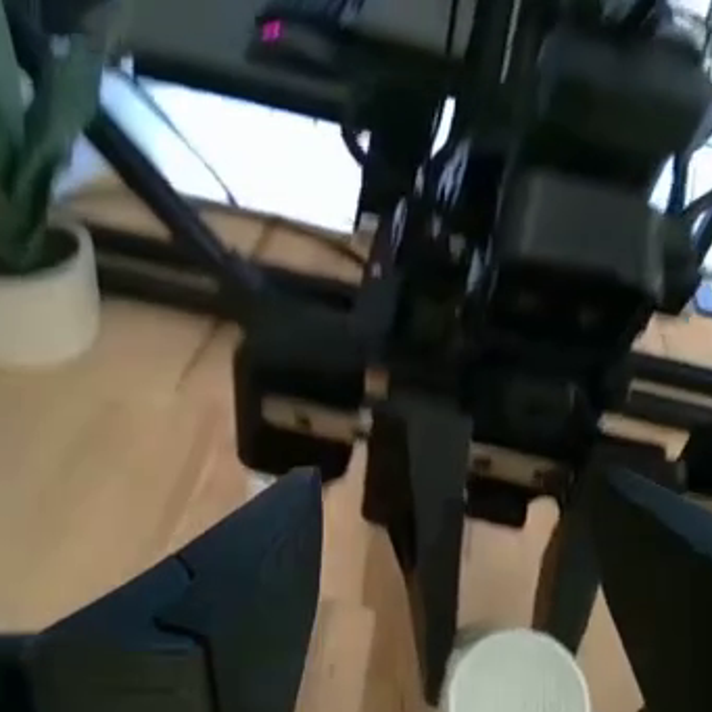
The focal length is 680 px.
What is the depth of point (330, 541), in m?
0.44
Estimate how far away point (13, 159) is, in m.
0.41
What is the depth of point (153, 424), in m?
0.48
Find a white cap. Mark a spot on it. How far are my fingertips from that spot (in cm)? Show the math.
Where the fingertips would meet: at (468, 493), depth ≈ 10.9 cm
White cap: at (516, 690), depth ≈ 12.9 cm
Ahead = object depth - fingertip depth = 12.9 - 10.9 = 2.0 cm
Right of the fingertips ≈ 1.1 cm
Down from the fingertips ≈ 4.1 cm
Distance = sqrt(ahead^2 + right^2 + down^2) = sqrt(2.0^2 + 1.1^2 + 4.1^2) = 4.7 cm
